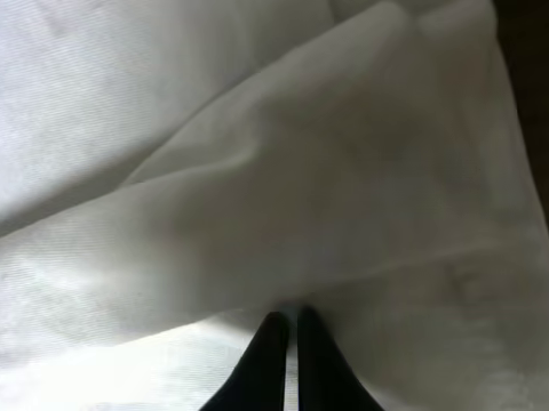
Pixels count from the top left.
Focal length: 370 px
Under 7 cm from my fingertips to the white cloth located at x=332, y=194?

yes

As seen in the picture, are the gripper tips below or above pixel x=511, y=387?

above

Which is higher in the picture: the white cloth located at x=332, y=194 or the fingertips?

the white cloth located at x=332, y=194

